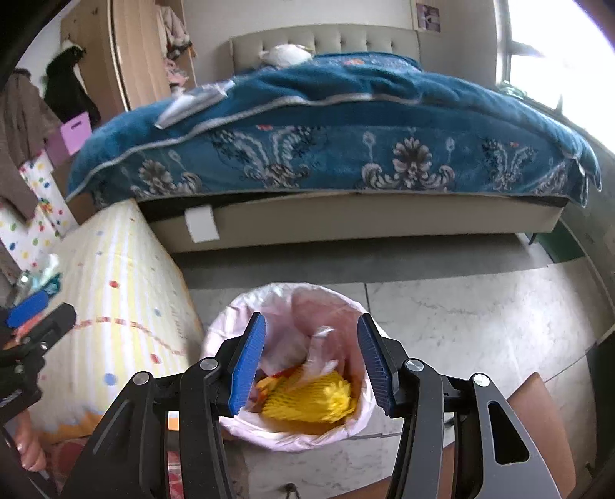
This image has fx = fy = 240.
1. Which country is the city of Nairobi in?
Kenya
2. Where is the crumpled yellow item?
in the lined bin
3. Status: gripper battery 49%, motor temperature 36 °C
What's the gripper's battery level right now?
49%
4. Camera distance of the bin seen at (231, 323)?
about 35.4 cm
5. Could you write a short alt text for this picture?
A black gripper with blue-padded fingers reaches toward a lined waste bin on a bedroom floor.
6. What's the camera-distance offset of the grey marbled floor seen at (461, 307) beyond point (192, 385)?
about 54.3 cm
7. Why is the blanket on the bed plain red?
The blanket isn't plain red; it's blue with a floral pattern.
